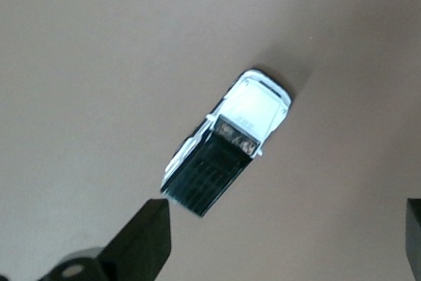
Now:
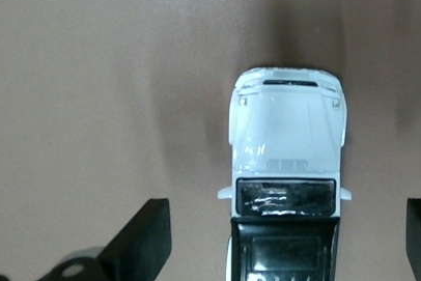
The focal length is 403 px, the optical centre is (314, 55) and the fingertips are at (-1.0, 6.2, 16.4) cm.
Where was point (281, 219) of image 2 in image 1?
[227, 143]
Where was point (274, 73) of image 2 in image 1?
[266, 80]
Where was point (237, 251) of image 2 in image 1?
[200, 145]
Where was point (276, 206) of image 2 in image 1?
[229, 136]
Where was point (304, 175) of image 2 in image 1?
[248, 132]
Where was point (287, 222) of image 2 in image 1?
[229, 146]
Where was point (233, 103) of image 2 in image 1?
[241, 80]
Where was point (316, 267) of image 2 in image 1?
[229, 172]
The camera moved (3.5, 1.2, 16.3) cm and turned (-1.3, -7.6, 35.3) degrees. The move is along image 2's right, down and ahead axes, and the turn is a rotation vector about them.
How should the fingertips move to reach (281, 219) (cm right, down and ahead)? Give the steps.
Match in image 1: (227, 143)
Lens distortion: small
With the camera's turn undone = (227, 143) rotated by (1.3, 7.6, -35.3) degrees = (341, 151)
Shift in y = 151 - 219 = -68 px
Pixels from centre = 151 - 55 = 96 px
Depth = (focal length · move down - pixels from centre · move ahead) / shift = (403 · 1.2 - 96 · 16.3) / (-68) = (483.6 - 1564.8) / (-68) = -1081.2 / (-68) = 15.9 cm
Right of the camera = (x - centre x) · depth / focal length = (281 - 314) · 15.9 / 403 = -1.3 cm
Down from the camera = (y - centre y) · depth / focal length = (219 - 55) · 15.9 / 403 = 6.5 cm
Offset = (right, down, depth) - fingertips = (-1.3, 6.5, 15.9) - (-1.0, 6.2, 16.4) = (-0.3, 0.3, -0.5) cm
Would closing now pinch that exact spot? yes
